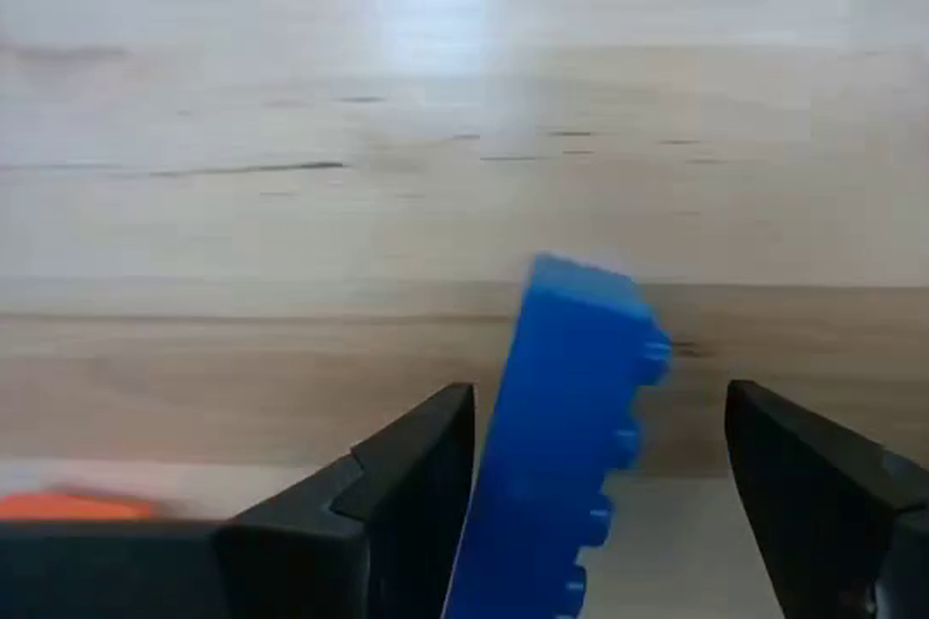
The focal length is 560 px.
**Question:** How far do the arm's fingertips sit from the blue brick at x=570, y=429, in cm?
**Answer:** Something like 2.3 cm.

